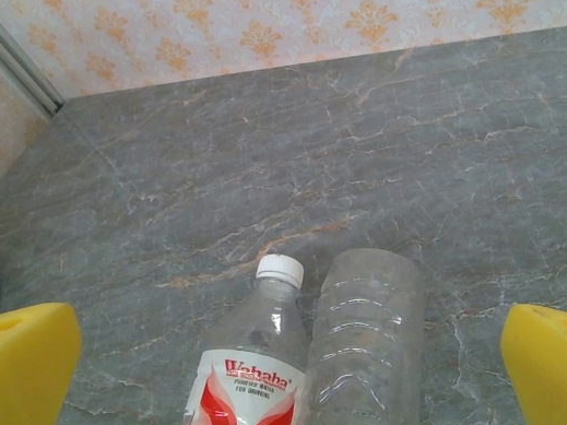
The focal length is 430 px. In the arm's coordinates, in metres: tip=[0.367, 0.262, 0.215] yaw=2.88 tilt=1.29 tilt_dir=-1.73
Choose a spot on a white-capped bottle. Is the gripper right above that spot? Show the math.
White-capped bottle: pixel (250, 369)
Spot straight below the gripper: below the picture
Gap right in the picture ~ -0.070 m
Gap up in the picture ~ 0.048 m
Picture right, in the arm's axes = (cos(yaw), sin(yaw)) = (cos(2.88), sin(2.88)) = (-0.966, 0.259)
Picture up, in the arm's axes = (-sin(yaw), cos(yaw)) = (-0.259, -0.966)
Move = gap right * picture right + gap up * picture up = -0.070 * (-0.966, 0.259) + 0.048 * (-0.259, -0.966) = (0.055, -0.064) m
Goal = tip + move = (0.367, 0.262) + (0.055, -0.064) = (0.422, 0.198) m
Distance to move = sqrt(0.055**2 + (-0.064)**2) = 0.084 m
Lined up (within 0.02 m)? 0.084 >= 0.02, so no
